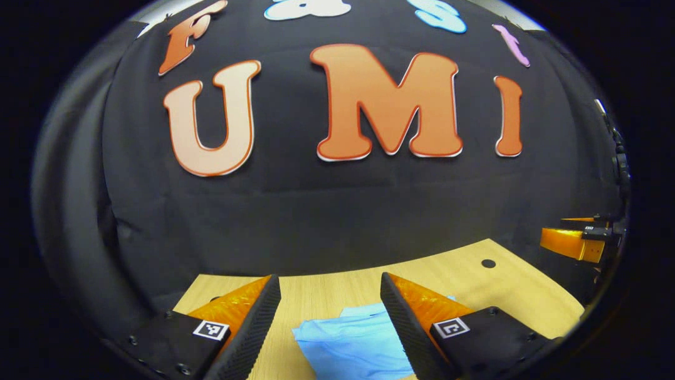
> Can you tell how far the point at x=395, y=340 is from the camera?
I'd say 29.2cm.
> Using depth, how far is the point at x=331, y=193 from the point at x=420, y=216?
It comes to 27.3cm.
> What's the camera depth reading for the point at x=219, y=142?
It's roughly 41.9cm from the lens.
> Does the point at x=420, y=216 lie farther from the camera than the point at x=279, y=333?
yes
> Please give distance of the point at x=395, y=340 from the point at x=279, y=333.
My estimate is 26.3cm.
